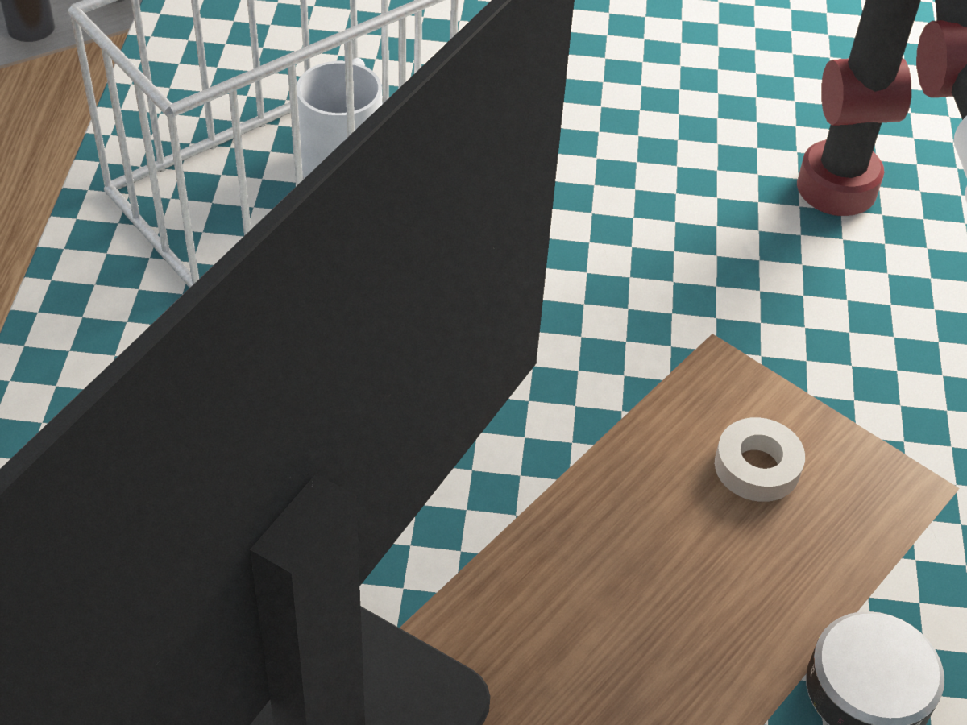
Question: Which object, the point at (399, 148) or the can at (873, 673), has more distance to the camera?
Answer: the can at (873, 673)

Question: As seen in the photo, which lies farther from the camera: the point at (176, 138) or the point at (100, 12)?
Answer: the point at (100, 12)

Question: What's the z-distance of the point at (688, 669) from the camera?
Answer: roughly 101.9 centimetres

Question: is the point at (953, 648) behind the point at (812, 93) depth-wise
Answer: nope

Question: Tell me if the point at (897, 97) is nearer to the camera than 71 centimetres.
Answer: nope

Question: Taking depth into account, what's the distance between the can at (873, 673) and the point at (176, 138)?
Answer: roughly 61.3 centimetres

